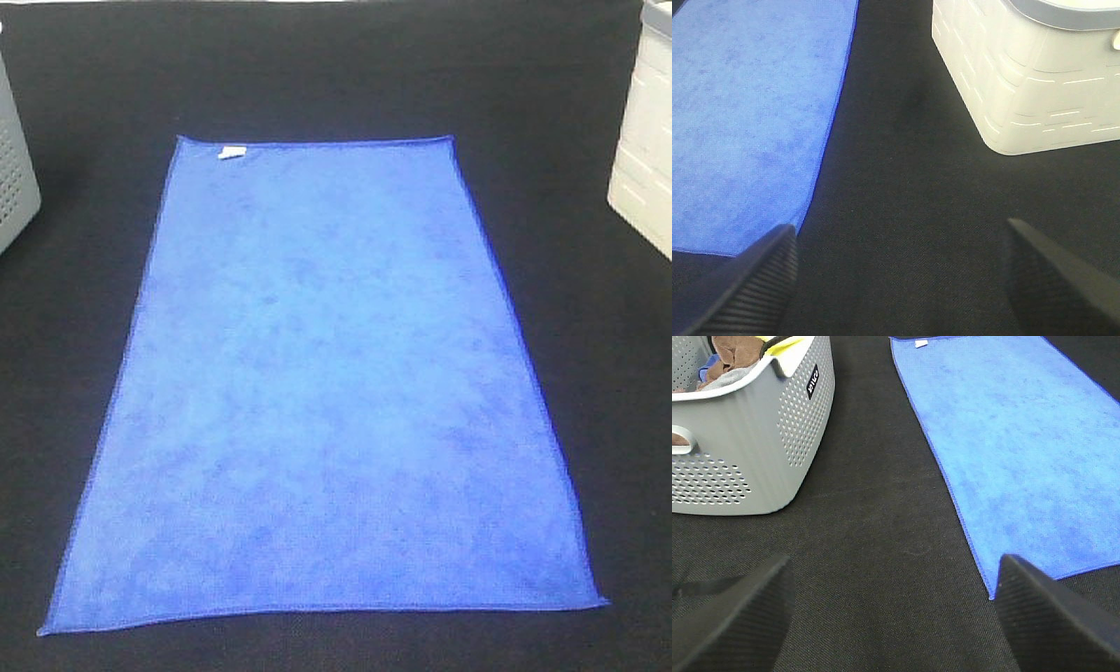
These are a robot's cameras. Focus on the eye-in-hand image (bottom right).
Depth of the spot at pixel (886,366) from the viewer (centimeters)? 68.5 cm from the camera.
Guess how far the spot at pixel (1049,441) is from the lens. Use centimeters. Approximately 53.4 cm.
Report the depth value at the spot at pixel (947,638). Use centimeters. The camera is 34.4 cm from the spot at pixel (947,638).
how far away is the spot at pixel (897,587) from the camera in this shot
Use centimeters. Estimated at 37.9 cm.
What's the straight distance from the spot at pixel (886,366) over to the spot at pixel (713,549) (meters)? I get 0.461 m.
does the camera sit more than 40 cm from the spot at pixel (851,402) Yes
